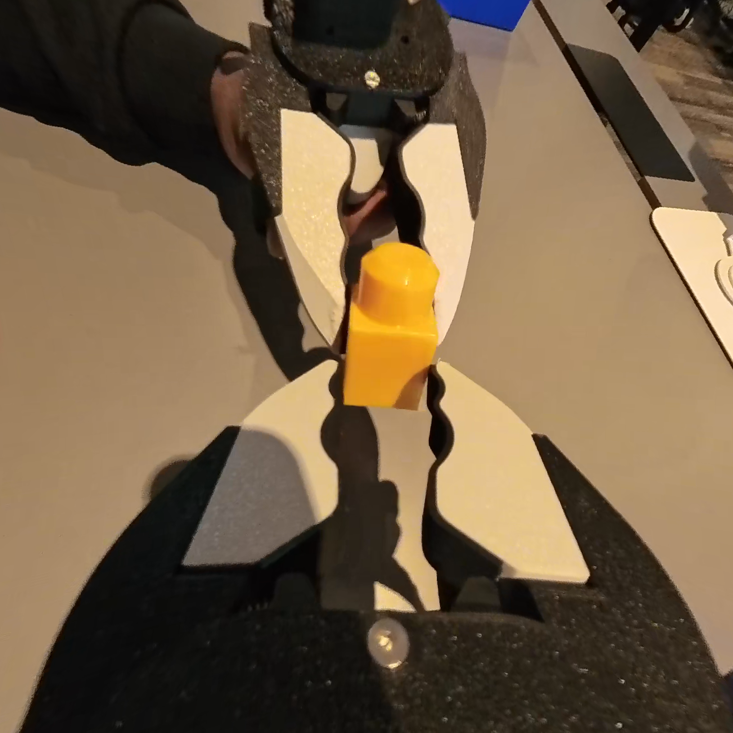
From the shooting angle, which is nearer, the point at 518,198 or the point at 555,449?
the point at 555,449

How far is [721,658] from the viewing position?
202mm

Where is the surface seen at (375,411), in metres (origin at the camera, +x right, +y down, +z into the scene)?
(0.006, 0.029, 0.225)

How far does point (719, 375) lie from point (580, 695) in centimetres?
40.2

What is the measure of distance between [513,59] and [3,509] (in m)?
0.640

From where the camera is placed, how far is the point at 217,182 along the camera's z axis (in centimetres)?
27.6

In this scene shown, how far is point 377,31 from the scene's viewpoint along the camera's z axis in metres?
0.151

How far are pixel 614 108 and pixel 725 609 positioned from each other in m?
0.572

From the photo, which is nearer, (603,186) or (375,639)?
(375,639)

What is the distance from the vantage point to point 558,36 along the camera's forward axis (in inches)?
21.19

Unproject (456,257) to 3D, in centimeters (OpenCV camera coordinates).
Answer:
(3.8, -4.5, 15.3)

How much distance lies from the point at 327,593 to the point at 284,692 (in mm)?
154

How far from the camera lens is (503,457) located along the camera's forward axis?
80 millimetres

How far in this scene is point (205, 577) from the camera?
0.059 metres

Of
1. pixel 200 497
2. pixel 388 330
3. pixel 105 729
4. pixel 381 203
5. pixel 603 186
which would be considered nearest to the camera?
pixel 105 729

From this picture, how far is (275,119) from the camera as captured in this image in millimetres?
146

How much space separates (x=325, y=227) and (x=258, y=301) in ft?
0.362

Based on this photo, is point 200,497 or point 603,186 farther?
point 603,186

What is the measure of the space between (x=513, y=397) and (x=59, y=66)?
34.4 centimetres

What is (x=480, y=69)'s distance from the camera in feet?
1.436

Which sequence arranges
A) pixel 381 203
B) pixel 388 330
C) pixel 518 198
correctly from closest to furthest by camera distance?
pixel 388 330
pixel 381 203
pixel 518 198

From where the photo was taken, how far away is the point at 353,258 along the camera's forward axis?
0.265 meters

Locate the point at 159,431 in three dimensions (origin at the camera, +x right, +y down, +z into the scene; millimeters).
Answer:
(-107, 35, 193)
